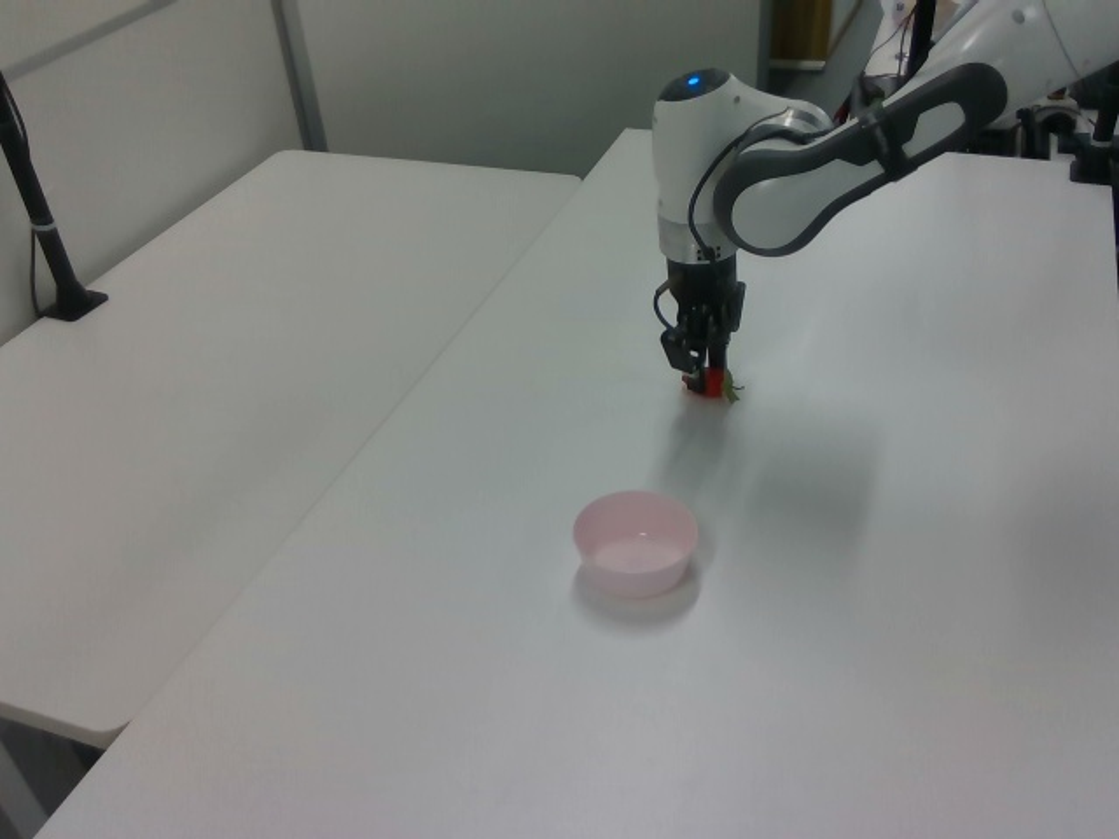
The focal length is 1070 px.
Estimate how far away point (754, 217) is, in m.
0.950
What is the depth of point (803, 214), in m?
0.942
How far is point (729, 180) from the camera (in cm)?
95.9
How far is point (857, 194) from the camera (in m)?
0.931
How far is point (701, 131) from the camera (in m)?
1.011
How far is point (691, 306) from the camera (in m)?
1.143
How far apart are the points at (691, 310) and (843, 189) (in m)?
0.255
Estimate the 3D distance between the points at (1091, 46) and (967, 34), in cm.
9.5
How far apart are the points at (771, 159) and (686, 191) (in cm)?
13.2
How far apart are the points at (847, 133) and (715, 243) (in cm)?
20.8
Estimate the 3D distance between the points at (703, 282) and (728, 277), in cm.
2.9
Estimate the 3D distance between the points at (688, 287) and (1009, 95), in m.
0.367
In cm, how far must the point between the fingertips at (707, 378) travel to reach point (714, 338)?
4.8
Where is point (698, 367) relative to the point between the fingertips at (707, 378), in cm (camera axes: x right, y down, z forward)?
-1.7, -1.0, -5.2
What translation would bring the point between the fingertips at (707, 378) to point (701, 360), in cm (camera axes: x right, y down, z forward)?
-1.3, -1.8, -5.1
